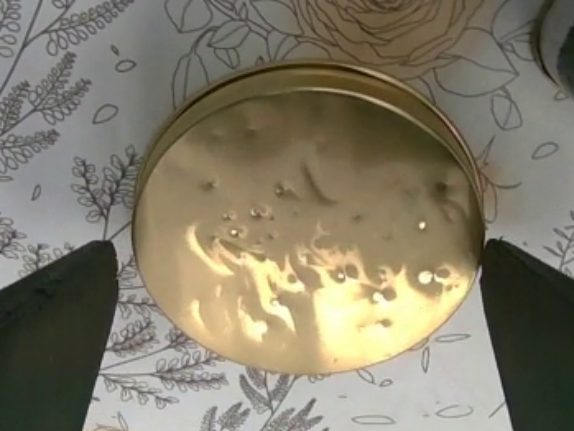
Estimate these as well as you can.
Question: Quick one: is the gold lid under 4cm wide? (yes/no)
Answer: no

